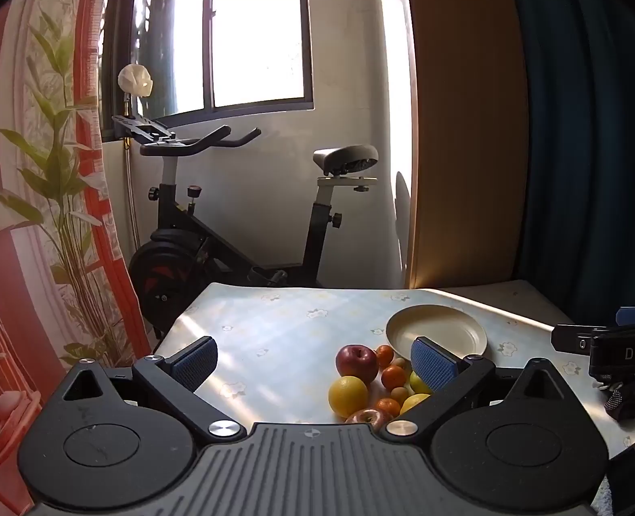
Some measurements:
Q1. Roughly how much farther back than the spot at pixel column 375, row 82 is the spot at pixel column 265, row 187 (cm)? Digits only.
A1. 19.5

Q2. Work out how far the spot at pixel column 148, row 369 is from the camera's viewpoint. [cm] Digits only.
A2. 8.0

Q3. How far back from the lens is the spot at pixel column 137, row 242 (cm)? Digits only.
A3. 128.5

